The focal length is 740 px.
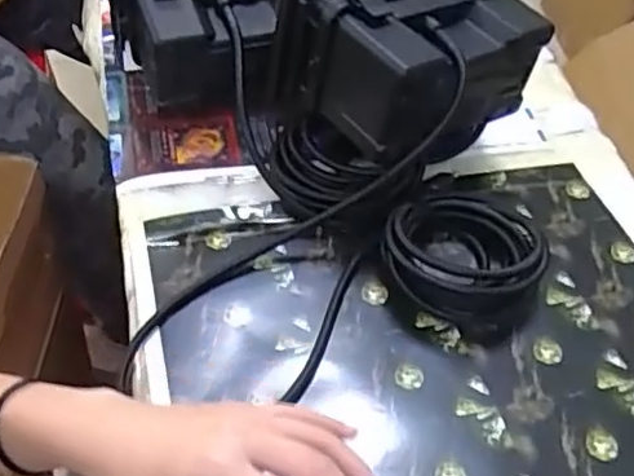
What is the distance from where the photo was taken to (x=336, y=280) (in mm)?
543

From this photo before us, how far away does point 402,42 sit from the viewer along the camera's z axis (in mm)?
517

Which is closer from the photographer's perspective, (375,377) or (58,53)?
(375,377)

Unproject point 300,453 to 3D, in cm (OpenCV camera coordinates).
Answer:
(-0.8, 10.5, 35.9)

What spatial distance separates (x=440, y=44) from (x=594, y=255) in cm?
20.2

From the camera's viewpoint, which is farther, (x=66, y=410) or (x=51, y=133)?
(x=51, y=133)

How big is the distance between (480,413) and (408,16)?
280 millimetres

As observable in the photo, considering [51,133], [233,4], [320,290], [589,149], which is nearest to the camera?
[320,290]

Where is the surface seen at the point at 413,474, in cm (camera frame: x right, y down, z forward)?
(5.8, 14.2, 44.6)

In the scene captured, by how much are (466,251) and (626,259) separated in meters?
0.122

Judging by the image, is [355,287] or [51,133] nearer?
[355,287]

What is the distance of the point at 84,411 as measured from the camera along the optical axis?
0.392 metres

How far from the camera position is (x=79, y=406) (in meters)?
0.396

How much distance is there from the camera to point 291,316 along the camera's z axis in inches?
20.44

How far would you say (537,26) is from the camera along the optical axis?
555 millimetres

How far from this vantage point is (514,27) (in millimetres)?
551

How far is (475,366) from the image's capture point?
19.78 inches

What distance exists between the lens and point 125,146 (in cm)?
62.4

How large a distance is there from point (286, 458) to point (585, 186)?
39.3cm

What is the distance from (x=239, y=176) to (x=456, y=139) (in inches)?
7.14

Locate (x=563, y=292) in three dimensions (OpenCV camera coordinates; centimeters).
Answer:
(18.1, 4.1, 55.3)

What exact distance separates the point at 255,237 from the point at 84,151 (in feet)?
1.489

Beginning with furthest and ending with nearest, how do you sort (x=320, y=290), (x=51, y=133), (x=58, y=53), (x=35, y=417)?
(x=58, y=53) > (x=51, y=133) > (x=320, y=290) > (x=35, y=417)
